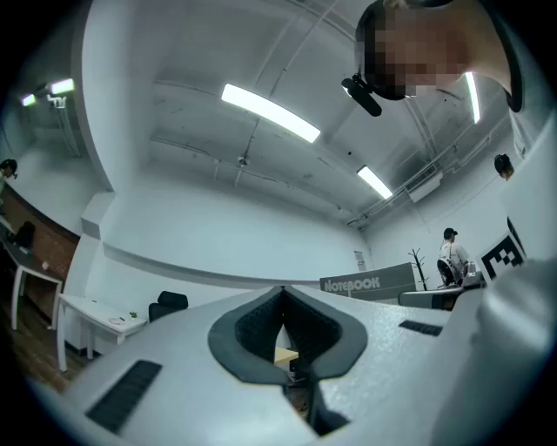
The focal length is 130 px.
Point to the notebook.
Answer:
(365, 283)

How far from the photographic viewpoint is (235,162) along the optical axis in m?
2.126

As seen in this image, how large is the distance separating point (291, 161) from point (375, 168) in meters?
2.016

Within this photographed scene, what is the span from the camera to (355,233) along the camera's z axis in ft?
12.613

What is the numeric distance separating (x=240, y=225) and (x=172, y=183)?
141.1cm

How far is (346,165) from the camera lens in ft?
7.351

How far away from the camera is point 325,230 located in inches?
124.52

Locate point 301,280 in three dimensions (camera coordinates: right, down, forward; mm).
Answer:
(380, 1020, 2146)

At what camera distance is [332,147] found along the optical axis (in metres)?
2.189

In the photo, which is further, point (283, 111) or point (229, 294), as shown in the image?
point (229, 294)

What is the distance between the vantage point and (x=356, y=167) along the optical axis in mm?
2432

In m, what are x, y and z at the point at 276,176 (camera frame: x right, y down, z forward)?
(-0.063, -0.887, 2.469)

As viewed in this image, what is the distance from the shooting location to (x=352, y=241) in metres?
3.551

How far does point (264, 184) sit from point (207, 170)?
112.0 cm

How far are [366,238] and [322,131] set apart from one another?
3635mm

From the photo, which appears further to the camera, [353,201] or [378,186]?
[353,201]

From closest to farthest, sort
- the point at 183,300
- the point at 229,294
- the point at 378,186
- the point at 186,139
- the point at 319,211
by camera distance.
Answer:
the point at 183,300 → the point at 229,294 → the point at 186,139 → the point at 378,186 → the point at 319,211

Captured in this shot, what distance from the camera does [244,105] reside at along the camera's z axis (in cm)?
118.3
